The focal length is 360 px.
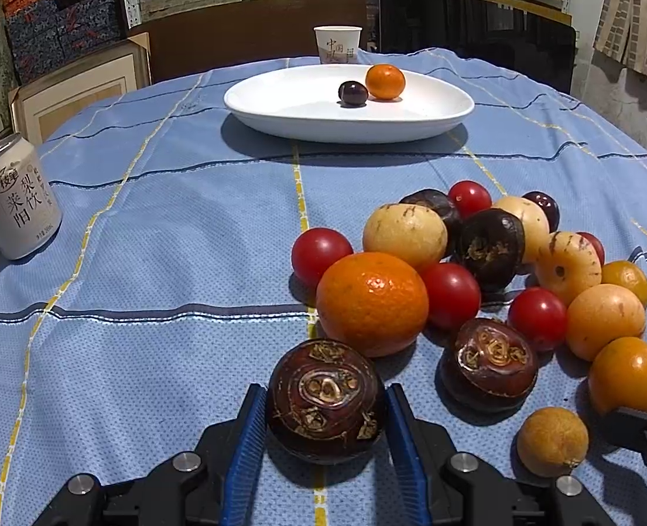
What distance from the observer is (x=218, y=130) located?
35.2cm

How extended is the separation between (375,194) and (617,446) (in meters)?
0.209

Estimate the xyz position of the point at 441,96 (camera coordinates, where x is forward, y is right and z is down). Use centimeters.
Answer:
(37.4, 13.5, -19.8)

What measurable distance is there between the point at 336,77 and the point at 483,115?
0.193m

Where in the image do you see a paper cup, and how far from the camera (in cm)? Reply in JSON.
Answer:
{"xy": [338, 44], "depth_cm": 47.1}

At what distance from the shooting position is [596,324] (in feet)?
0.403

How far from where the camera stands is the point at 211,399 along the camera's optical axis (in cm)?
13.3

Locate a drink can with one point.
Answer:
(14, 195)

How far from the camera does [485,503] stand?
0.057 metres

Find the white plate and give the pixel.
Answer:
(271,113)

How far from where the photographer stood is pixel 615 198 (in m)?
0.253

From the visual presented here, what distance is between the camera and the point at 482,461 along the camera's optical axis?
70 millimetres

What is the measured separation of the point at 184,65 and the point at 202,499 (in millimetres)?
1426

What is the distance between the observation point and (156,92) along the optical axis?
1.792 feet

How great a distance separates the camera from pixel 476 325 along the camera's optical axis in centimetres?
13.6

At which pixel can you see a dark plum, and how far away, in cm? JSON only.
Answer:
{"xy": [353, 93], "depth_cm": 35.8}

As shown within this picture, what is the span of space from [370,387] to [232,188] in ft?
0.637

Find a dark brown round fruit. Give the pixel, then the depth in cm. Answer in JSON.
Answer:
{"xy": [327, 400], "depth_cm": 10.2}

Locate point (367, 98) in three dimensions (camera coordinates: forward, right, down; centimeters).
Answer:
(36.9, 4.8, -18.4)

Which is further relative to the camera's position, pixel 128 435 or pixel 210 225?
pixel 210 225

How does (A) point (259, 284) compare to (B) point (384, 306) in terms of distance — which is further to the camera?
(A) point (259, 284)

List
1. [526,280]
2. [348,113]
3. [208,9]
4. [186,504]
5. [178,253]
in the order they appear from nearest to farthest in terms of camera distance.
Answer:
[186,504]
[526,280]
[178,253]
[348,113]
[208,9]
